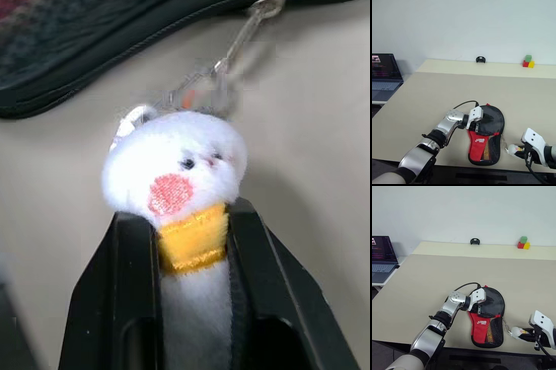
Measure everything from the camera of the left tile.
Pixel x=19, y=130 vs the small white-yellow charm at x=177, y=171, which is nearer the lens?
the small white-yellow charm at x=177, y=171
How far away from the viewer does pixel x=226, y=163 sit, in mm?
roughly 85 mm
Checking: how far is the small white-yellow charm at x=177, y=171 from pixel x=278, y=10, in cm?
roughly 8.2 cm
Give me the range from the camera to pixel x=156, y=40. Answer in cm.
roughly 13.1 cm
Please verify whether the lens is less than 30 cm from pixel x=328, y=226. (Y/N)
Y
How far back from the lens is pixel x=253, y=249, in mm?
roughly 71 mm
